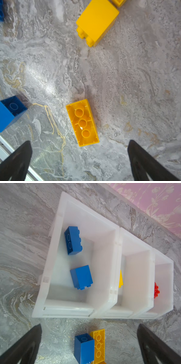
[request] In the direction the fingers point, how far is the upturned yellow lego near <82, 123> ahead of the jaws? Use a full sentence.
[reply] Ignoring sideways offset, the upturned yellow lego near <82, 123> is ahead of the fingertips along the approach axis by 5.2 centimetres.
[request] Exercise: find the lateral displacement from the fingertips to the upturned yellow lego near <82, 123>. Use a full sentence.
[reply] The left/right gap between the gripper fingers and the upturned yellow lego near <82, 123> measures 0.5 centimetres to the right.
